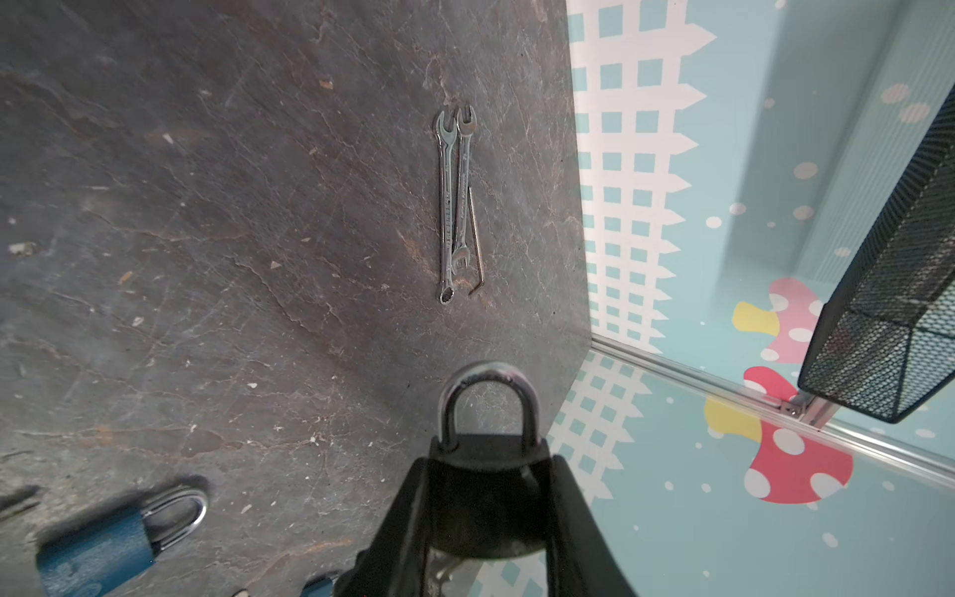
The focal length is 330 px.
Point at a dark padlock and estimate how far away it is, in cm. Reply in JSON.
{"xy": [91, 560], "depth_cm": 16.5}
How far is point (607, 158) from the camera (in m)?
0.549
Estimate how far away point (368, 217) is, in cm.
25.8
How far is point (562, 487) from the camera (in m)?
0.079
